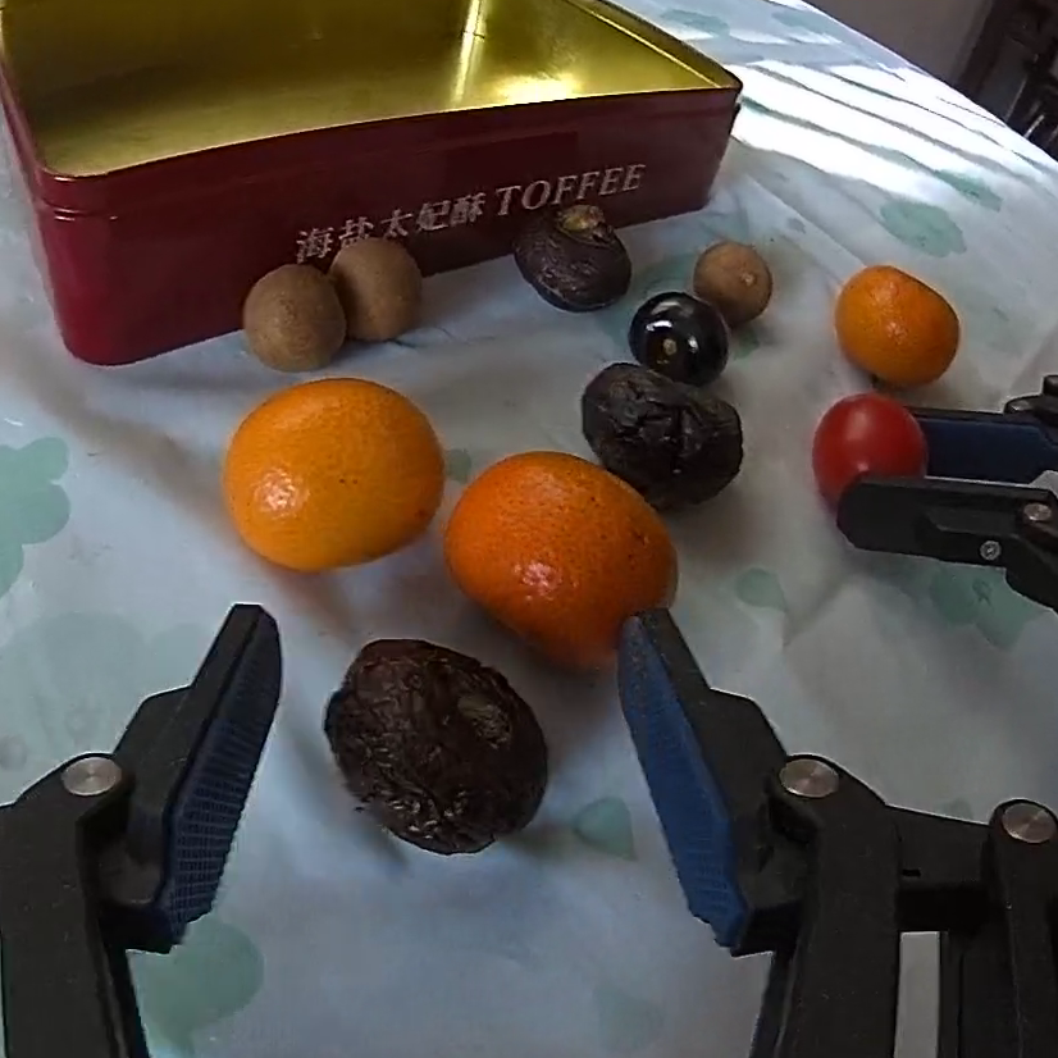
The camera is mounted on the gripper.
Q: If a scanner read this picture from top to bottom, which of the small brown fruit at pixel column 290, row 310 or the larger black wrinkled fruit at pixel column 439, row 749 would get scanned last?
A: the larger black wrinkled fruit
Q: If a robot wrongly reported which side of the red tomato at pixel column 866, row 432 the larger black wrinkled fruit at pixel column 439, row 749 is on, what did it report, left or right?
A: right
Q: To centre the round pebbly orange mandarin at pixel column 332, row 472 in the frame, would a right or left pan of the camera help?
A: left
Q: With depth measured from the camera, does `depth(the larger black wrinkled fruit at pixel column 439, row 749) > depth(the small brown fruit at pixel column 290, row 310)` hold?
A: no
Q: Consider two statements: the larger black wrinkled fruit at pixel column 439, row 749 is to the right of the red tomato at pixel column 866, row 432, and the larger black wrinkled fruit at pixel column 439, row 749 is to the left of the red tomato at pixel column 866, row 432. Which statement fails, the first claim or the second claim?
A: the first claim
